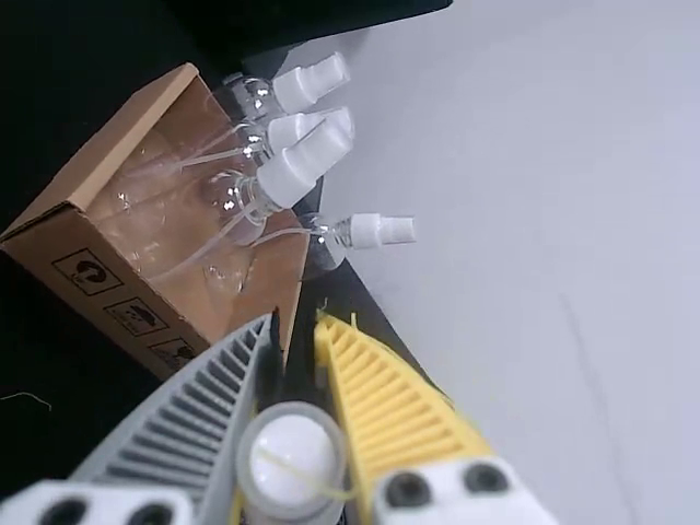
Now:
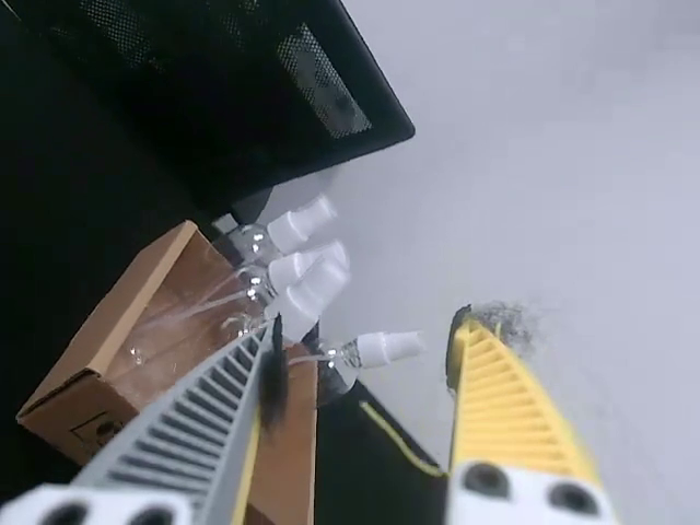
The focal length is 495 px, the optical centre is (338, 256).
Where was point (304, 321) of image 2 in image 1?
[298, 186]
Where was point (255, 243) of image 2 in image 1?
[258, 98]
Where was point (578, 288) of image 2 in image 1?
[584, 203]
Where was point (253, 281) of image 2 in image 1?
[251, 139]
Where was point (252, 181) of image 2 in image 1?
[265, 34]
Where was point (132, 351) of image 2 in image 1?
[121, 196]
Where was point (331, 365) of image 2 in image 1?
[322, 241]
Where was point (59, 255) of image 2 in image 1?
[46, 80]
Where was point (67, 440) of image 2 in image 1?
[47, 270]
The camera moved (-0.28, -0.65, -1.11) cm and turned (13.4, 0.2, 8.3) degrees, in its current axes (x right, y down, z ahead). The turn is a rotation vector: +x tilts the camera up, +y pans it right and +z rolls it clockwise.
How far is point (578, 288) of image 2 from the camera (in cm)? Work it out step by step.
Same point in image 1: (584, 203)
Lens distortion: small
Without the rotation = (584, 203) rotated by (-13.4, -0.2, -8.3) degrees = (579, 284)
Parallax in y = 284 - 288 = -4 px, too small to triangulate
Depth ≈ 93.9 cm
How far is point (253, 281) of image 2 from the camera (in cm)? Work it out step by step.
Same point in image 1: (251, 139)
Lens distortion: small
Without the rotation = (251, 139) rotated by (-13.4, -0.2, -8.3) degrees = (244, 270)
Parallax in y = 270 - 281 = -11 px
Pixels from centre = 270 - 256 = 14 px
Depth = (focal length × move down - pixels from centre × move ahead) / parallax = (495 × (-0.65) - 14 × (-1.11)) / (-11) = (-321.75 - (-15.54)) / (-11) = -306.21 / (-11) = 27.8 cm
